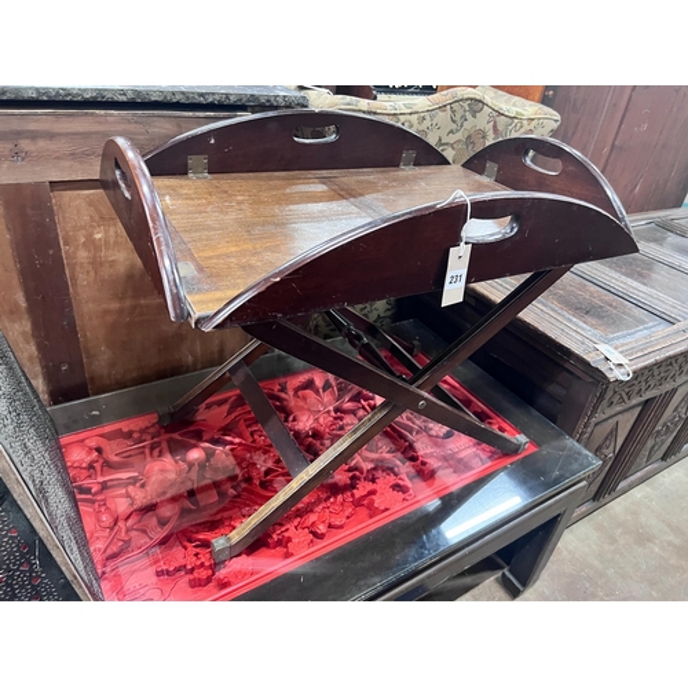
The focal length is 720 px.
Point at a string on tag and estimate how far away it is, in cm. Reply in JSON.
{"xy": [468, 218], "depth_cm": 85.7}
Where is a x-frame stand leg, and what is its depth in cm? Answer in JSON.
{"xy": [380, 413], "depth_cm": 107.2}
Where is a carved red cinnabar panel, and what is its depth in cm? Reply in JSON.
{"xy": [240, 474], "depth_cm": 124.3}
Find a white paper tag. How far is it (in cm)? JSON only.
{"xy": [456, 275], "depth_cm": 88.1}
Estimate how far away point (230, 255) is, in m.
0.896
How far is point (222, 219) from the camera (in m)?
0.971
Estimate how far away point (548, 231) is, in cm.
92.5
